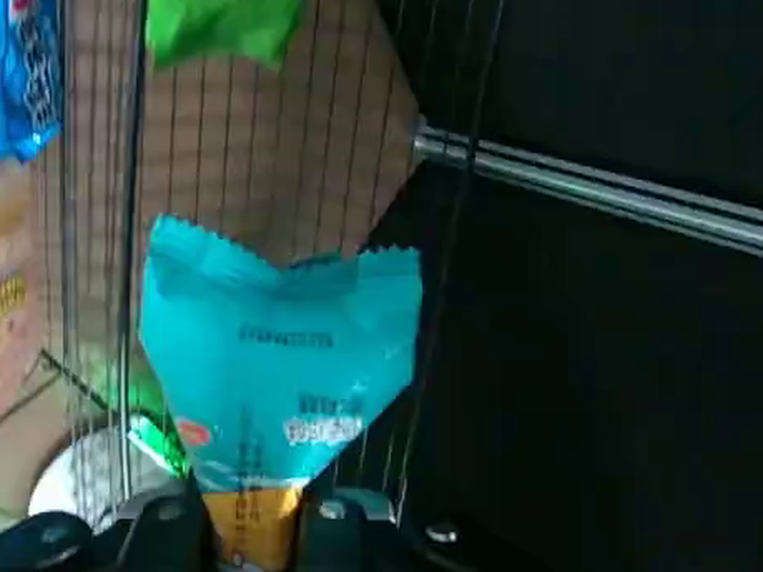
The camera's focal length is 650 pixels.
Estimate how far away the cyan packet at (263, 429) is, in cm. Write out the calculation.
Actual size ≈ 6.1 cm
Endpoints: (245, 571), (286, 266)
Size in the image = √((286 − 245)² + (571 − 266)²) = 308 px
Distance = focal length × actual size / size in the image = 650 × 6.1 / 308 = 12.9 cm
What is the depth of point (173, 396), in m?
0.13
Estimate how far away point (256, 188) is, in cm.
77.8
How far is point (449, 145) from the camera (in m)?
0.98
